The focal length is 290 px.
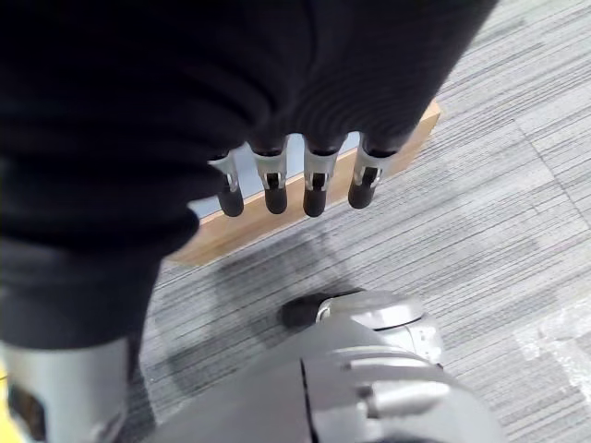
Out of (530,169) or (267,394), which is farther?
(530,169)

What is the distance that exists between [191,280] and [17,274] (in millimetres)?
551

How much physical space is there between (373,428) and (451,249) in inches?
18.57

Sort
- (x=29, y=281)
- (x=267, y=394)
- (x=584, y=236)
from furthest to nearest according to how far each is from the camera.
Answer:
(x=584, y=236) → (x=267, y=394) → (x=29, y=281)

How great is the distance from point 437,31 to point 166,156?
0.076 metres

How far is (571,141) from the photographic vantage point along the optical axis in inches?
20.46

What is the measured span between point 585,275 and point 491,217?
172mm

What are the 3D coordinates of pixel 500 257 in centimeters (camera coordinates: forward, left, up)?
(52.0, -39.0, -4.2)

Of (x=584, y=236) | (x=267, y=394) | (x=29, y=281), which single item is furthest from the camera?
(x=584, y=236)

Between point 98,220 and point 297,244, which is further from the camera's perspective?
point 297,244

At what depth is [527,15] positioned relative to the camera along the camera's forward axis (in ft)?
1.803

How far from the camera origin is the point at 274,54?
0.074m

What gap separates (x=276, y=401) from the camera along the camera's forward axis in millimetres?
172

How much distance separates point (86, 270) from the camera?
0.077 metres

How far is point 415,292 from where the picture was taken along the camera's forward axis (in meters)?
0.536

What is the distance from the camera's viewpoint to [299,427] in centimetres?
15.0

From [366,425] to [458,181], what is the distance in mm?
533

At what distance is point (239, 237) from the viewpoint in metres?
0.533

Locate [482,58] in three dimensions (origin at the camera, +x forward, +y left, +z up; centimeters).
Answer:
(56.6, -39.2, 34.3)

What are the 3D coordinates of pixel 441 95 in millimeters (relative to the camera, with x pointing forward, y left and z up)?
(585, -321, 279)

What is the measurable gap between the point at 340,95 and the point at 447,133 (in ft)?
1.937

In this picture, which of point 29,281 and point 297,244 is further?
point 297,244

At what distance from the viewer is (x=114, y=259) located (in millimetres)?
80
